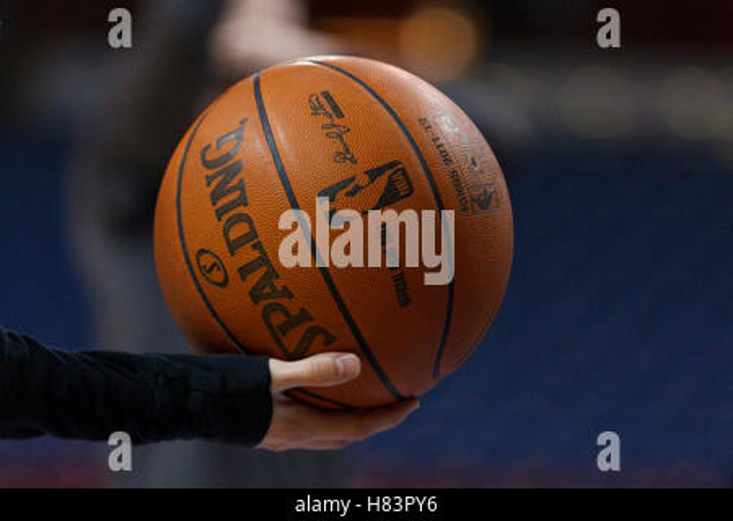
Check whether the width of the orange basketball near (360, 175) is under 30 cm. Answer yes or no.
yes
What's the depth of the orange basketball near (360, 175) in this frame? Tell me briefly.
Looks like 86.5 cm.
